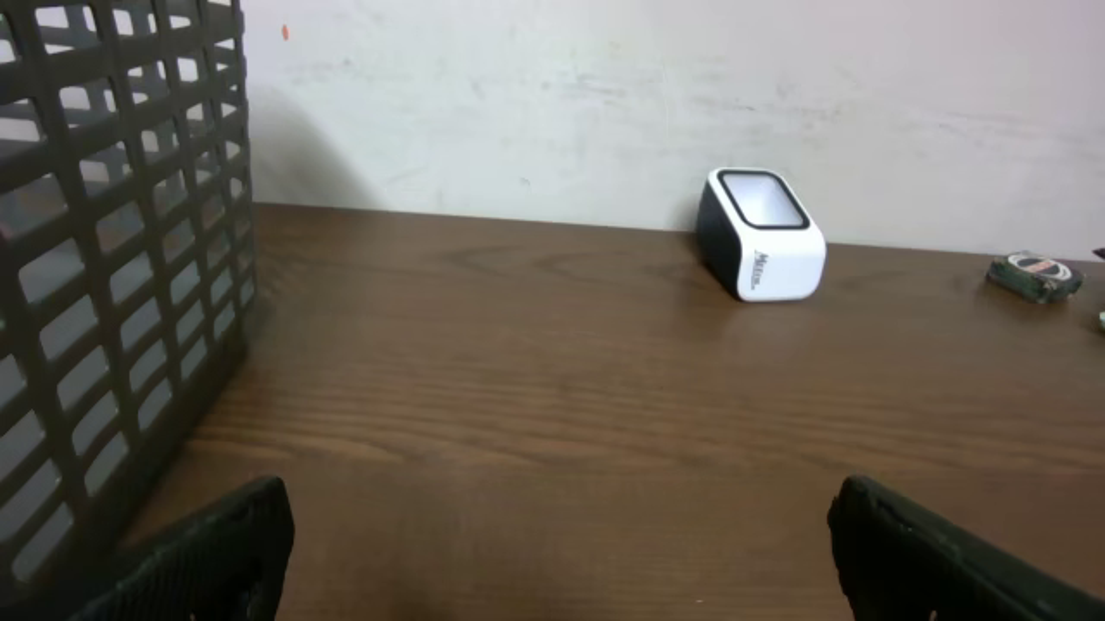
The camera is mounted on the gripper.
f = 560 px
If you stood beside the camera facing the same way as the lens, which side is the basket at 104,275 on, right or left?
left
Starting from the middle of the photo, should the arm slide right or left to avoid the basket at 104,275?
right
